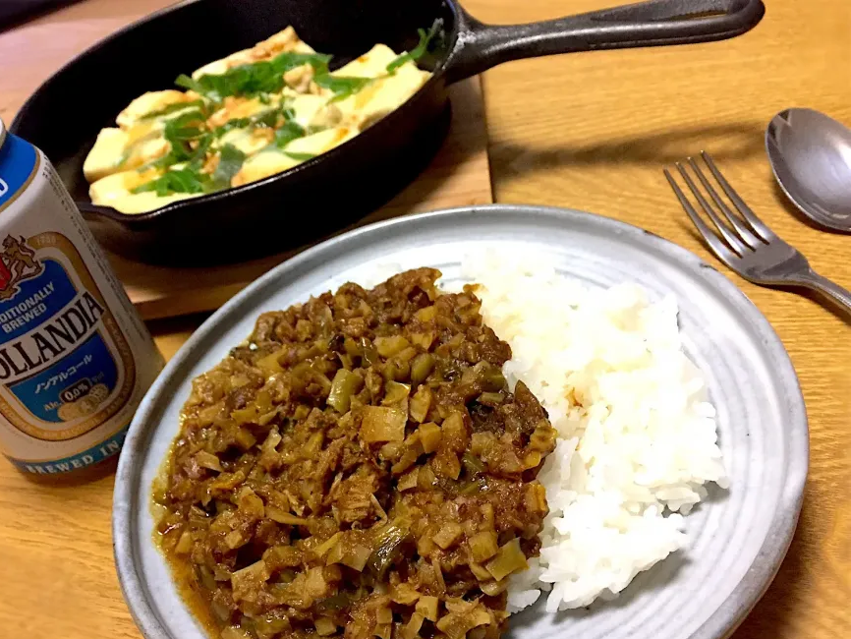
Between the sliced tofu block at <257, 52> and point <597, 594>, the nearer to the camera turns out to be point <597, 594>.
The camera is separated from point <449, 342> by 32.6 cm.
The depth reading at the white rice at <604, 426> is 31.1 cm.
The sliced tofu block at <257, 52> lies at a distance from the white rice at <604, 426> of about 26.5 cm.
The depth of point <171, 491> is 32.2 cm.
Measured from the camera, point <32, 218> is 31.1 cm away.
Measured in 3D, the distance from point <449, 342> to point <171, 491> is 9.9 cm.
